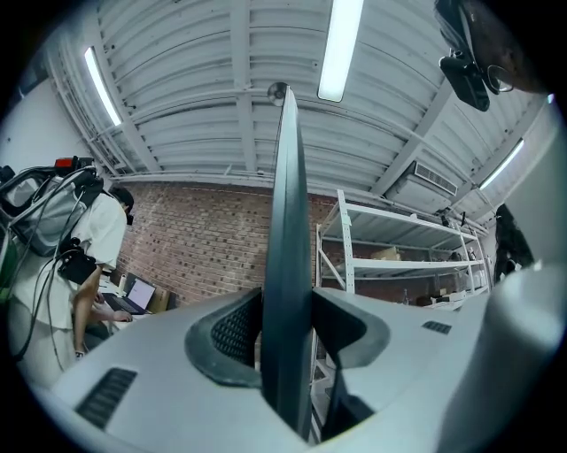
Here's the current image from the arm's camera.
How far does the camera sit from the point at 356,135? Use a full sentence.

Along the camera's viewing axis, the point at 356,135 is 132 centimetres out.

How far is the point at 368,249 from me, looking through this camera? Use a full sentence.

From the lens, the point at 368,249 is about 145 centimetres away.

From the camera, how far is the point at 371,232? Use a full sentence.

The point at 371,232 lies at roughly 126 centimetres from the camera.

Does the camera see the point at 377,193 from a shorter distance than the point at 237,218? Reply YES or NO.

NO

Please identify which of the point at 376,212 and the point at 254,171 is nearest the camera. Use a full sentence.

Checking the point at 376,212 against the point at 254,171, the one with less depth is the point at 376,212.

